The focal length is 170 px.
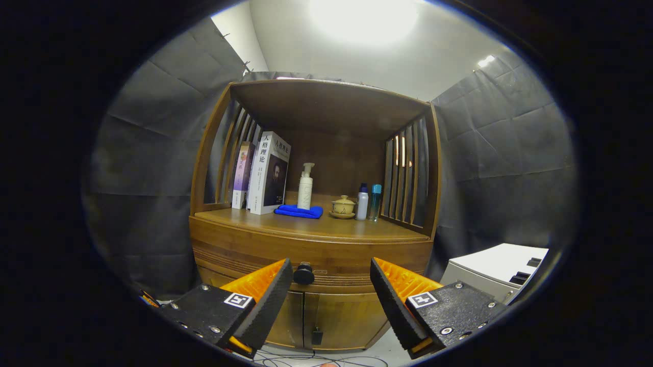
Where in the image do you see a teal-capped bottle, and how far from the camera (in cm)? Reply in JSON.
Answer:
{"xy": [375, 202], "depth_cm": 56.6}

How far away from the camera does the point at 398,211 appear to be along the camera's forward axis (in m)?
0.51

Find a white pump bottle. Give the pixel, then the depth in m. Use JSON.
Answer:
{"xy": [305, 186], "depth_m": 0.540}

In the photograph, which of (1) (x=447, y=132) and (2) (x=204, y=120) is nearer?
(2) (x=204, y=120)

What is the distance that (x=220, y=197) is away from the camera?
0.39 metres

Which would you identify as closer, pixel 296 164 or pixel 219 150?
pixel 296 164

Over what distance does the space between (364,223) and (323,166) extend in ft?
1.02

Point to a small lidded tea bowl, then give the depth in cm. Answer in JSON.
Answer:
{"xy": [343, 206], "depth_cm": 53.2}

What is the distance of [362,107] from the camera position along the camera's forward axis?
41.7 centimetres

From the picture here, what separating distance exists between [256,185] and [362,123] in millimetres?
412

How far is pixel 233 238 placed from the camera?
0.869ft

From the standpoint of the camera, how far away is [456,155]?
3.092 ft

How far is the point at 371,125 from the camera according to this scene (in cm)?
53.2

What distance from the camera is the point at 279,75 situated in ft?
3.87

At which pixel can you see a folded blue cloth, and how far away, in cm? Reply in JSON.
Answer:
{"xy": [299, 211], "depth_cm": 48.7}

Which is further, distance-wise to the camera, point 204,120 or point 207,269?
point 204,120

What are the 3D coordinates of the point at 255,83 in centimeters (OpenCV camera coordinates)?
(-19.0, -30.6, 29.9)

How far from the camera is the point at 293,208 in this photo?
0.49m

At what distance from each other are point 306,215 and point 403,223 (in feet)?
0.92

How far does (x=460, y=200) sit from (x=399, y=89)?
4.525ft

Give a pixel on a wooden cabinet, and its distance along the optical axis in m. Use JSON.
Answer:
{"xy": [311, 244], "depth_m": 0.279}

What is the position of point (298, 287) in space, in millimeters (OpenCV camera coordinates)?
(-64, 214, 266)
